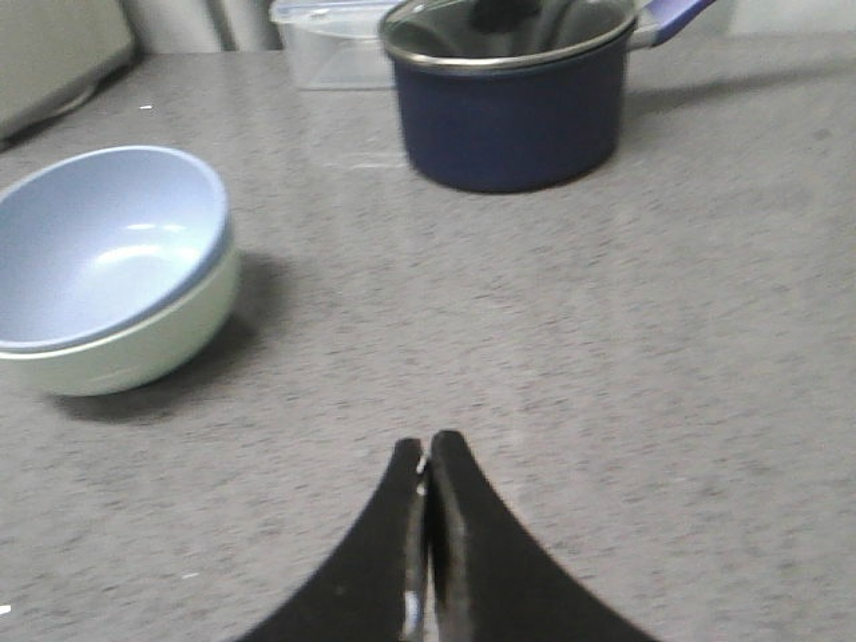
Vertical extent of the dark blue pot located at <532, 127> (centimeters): 8.2
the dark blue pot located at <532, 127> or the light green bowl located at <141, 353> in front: light green bowl
